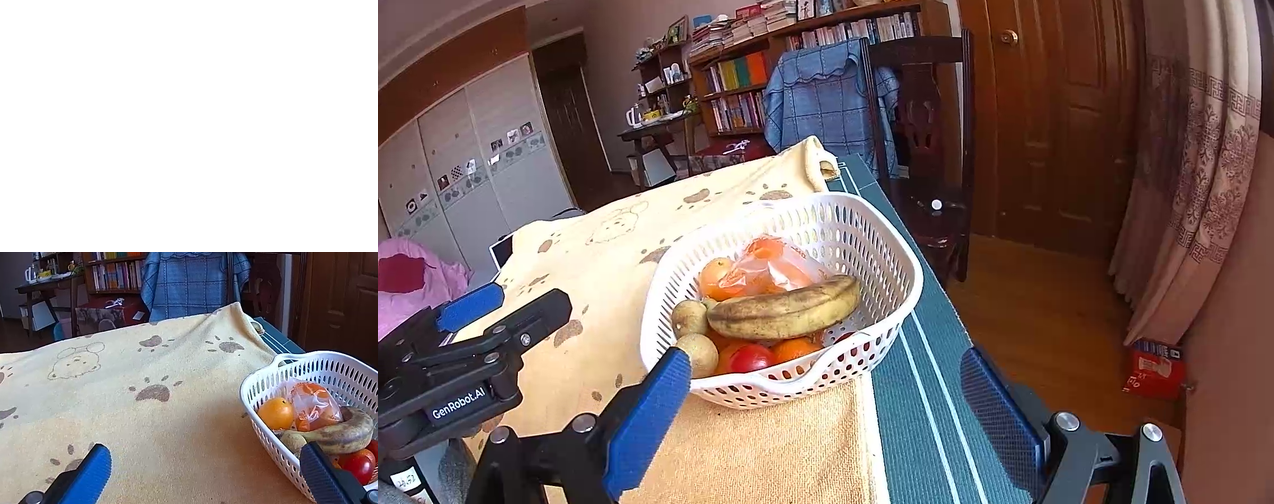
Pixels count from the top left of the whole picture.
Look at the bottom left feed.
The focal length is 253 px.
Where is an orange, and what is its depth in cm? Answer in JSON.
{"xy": [275, 413], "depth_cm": 22.4}
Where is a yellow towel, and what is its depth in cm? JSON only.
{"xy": [109, 416], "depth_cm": 29.4}
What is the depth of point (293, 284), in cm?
139.5
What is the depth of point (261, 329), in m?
0.497
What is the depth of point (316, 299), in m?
1.393
